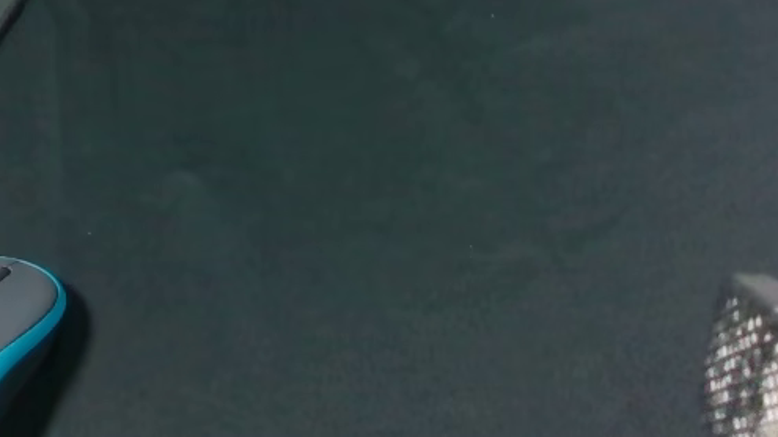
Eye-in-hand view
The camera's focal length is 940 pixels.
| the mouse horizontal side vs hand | Left |
